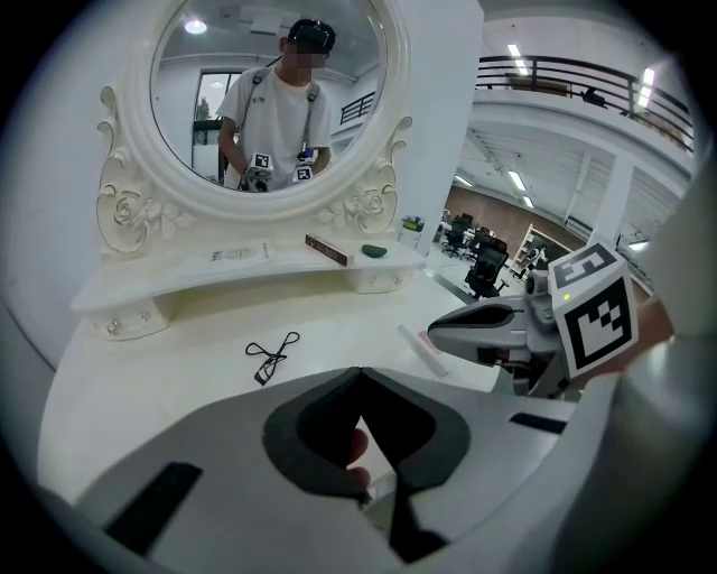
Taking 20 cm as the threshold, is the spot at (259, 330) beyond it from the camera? Yep
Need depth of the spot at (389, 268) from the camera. 35.2 cm
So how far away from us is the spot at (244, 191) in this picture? 25.2 cm
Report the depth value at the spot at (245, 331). 24.1 cm
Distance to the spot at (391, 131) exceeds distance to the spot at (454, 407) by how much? 23.5 cm
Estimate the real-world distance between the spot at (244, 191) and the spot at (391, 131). 32.9 cm
